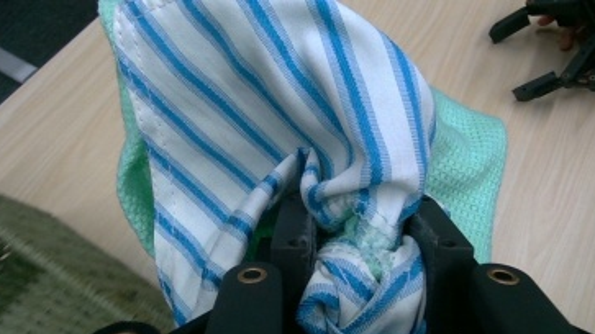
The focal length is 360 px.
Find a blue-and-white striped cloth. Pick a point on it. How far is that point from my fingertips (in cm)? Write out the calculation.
Where the fingertips would meet: at (354, 220), depth ≈ 11.4 cm
Blue-and-white striped cloth: at (282, 99), depth ≈ 8.8 cm
Forward = object depth − fingertip depth = 8.8 − 11.4 = -2.6 cm
Right of the fingertips ≈ -2.0 cm
Down from the fingertips ≈ -3.2 cm
Distance = √(forward² + right² + down²) = √((-2.6)² + (-2.0)² + (-3.2)²) = 4.6 cm
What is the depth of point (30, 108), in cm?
36.7
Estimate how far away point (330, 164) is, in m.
0.095
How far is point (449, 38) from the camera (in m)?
0.411
